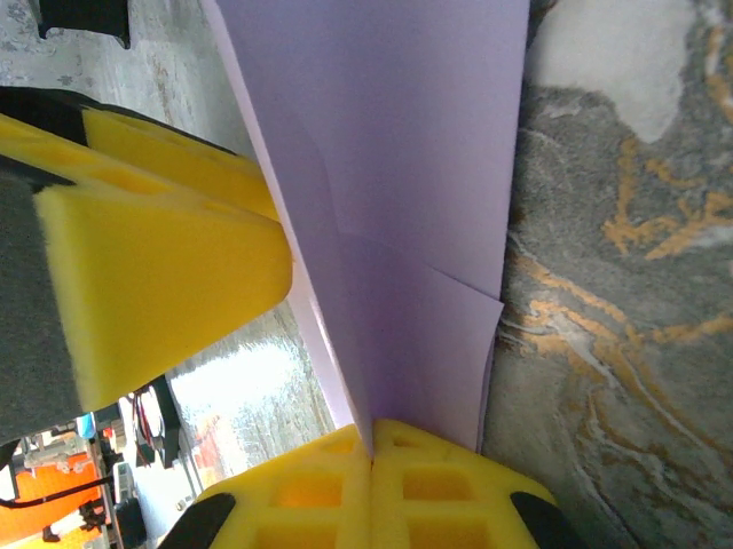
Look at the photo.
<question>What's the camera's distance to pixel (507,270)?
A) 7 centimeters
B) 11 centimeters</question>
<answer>A</answer>
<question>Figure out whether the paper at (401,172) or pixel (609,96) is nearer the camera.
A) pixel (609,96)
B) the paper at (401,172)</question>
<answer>A</answer>
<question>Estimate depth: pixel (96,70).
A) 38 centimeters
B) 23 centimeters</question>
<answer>A</answer>
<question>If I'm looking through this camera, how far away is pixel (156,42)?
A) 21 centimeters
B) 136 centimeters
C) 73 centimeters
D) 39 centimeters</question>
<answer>A</answer>
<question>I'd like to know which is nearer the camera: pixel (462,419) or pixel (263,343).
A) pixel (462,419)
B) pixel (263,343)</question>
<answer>A</answer>
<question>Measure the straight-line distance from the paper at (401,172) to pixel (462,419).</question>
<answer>4 centimeters</answer>
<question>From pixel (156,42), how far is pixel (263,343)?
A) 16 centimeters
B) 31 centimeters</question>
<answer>A</answer>
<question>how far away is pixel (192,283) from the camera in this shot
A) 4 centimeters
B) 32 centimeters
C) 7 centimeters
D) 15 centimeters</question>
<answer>C</answer>
